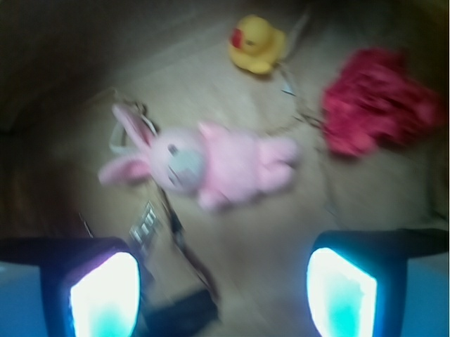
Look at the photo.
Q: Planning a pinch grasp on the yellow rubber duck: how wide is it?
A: 33 millimetres.
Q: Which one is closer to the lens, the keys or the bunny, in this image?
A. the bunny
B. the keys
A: A
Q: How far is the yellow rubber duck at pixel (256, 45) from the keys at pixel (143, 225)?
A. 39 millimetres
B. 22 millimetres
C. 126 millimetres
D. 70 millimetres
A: C
